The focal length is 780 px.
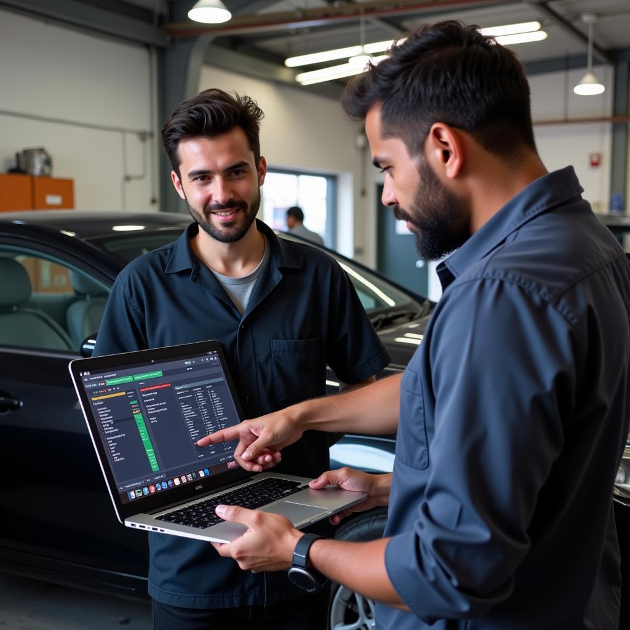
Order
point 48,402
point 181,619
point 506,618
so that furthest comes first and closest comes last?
point 48,402, point 181,619, point 506,618

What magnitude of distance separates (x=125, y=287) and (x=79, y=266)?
0.99 m

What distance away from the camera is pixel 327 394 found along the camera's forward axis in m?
2.34

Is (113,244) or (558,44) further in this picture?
(558,44)

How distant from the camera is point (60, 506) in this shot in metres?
2.51

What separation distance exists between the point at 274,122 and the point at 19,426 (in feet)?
31.8

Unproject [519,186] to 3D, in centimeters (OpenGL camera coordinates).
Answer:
(26, 16, -100)

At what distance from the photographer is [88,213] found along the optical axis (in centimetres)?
296

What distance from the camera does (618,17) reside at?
1029 cm

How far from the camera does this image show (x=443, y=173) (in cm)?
98

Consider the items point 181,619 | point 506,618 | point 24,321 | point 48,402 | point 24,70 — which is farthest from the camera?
point 24,70

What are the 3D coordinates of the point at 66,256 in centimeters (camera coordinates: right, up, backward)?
(-82, 19, -258)

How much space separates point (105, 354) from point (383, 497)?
0.64m

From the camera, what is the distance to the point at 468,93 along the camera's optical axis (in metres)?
0.97

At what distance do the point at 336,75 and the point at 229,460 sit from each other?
8869 mm

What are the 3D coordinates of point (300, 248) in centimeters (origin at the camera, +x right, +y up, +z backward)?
(-3, 15, -176)

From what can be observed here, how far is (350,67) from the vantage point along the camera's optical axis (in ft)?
30.4

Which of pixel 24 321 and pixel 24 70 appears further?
pixel 24 70

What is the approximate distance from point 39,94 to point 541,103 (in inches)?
318

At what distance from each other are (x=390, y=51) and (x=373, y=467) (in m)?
1.43

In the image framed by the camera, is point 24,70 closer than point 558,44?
Yes

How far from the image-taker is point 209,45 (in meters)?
9.89

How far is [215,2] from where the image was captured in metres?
6.41
